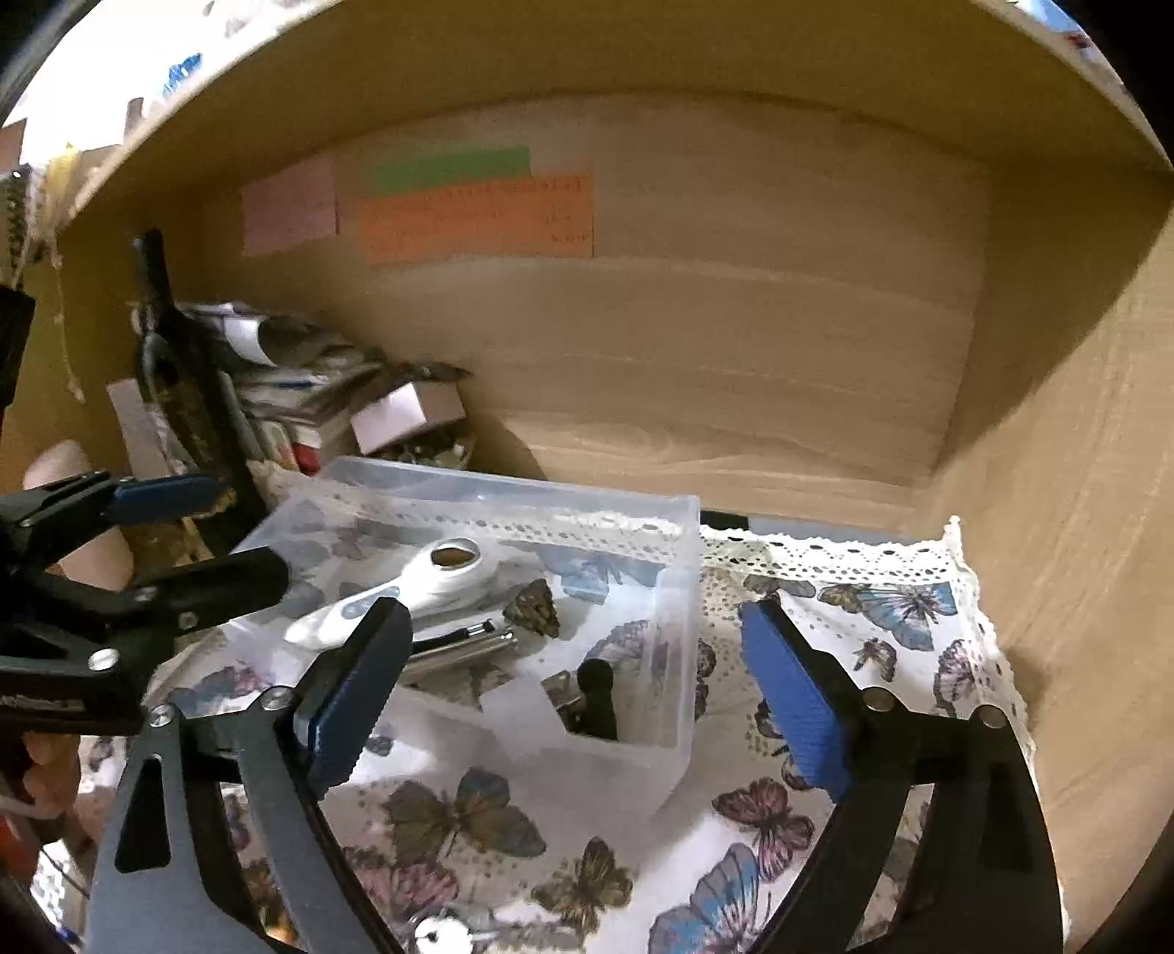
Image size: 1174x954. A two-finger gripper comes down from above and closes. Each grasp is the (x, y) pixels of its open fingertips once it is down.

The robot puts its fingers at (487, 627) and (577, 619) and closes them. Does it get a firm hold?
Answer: Yes

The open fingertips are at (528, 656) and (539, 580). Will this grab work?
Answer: Yes

